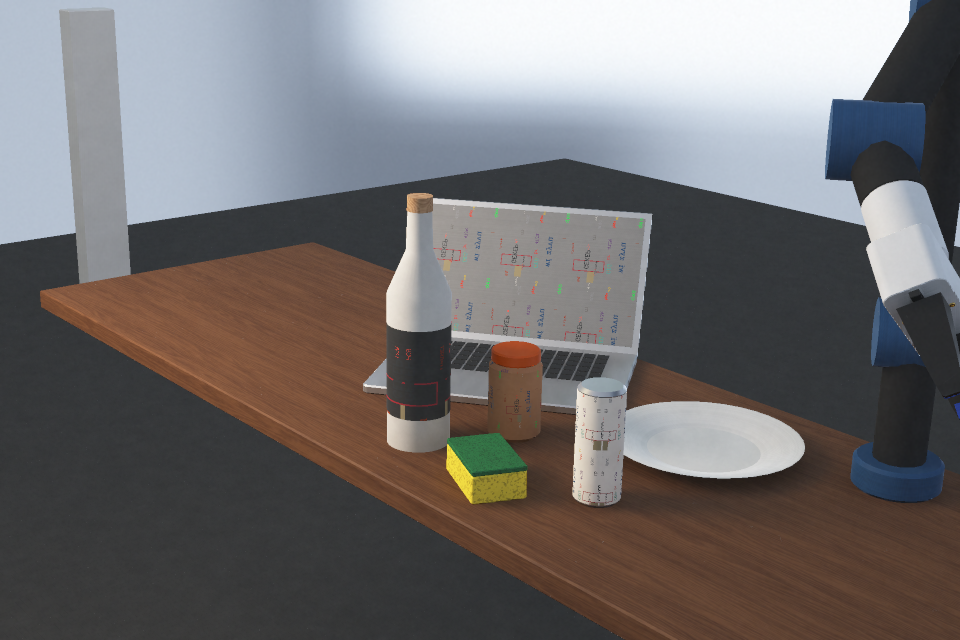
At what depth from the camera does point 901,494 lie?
1.454 metres

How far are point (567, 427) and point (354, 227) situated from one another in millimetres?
4691

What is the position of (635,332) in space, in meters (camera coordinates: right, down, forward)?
(0.221, 0.018, 1.886)

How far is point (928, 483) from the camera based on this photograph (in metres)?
1.454

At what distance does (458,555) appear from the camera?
3.177m

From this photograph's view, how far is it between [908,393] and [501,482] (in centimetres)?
45.3

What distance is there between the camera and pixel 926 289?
1095mm

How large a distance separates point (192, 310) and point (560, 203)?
4868mm

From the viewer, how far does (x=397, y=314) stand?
1.522 metres

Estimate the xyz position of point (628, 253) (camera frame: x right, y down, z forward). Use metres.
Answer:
(0.214, -0.096, 1.908)

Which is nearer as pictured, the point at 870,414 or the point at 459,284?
the point at 459,284

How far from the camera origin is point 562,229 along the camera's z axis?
6.343 ft

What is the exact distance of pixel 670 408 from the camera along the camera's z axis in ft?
5.489

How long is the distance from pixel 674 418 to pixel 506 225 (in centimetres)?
44.4

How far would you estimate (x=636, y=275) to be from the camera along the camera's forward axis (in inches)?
74.81

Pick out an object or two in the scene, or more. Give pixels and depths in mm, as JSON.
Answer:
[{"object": "sponge", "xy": [486, 468], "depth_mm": 1430}, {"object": "plate", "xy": [709, 440], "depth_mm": 1608}]

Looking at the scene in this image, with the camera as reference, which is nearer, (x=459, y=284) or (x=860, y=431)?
(x=459, y=284)
